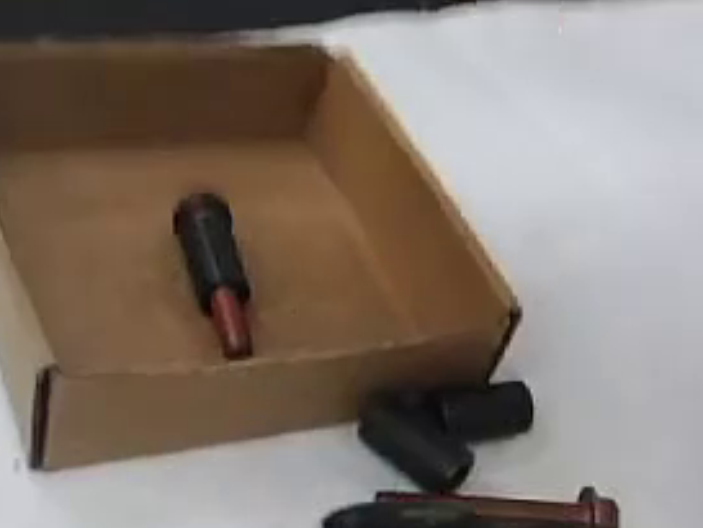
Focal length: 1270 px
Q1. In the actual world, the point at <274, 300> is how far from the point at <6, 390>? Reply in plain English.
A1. Best guess: 9.9 cm.

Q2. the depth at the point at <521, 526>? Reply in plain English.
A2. 37.8 cm or so.

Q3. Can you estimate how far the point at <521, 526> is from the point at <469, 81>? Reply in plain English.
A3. Approximately 27.3 cm.

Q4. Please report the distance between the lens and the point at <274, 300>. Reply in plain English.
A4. That's 43.8 cm.

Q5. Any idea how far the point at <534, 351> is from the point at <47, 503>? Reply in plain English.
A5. That's roughly 18.4 cm.

